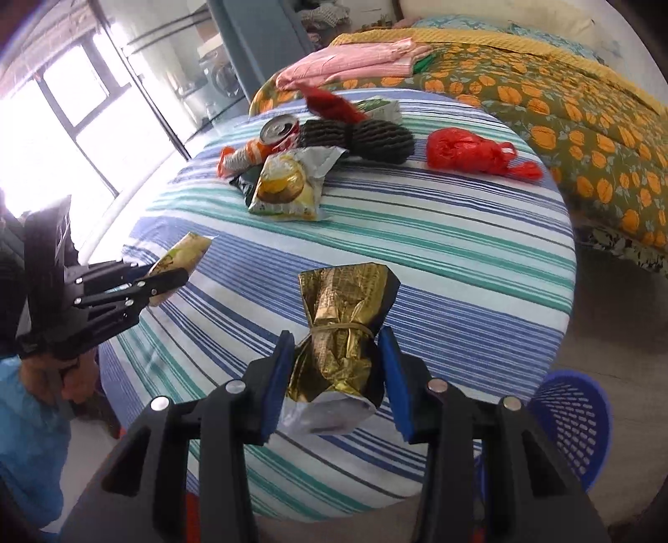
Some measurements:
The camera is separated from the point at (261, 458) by 13.3 cm.
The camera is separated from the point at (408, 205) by 21.7 cm.
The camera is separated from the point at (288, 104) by 48.6 cm.
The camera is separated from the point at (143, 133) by 205.1 cm.
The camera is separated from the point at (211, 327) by 20.2 cm.
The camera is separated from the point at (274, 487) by 11.9 cm.
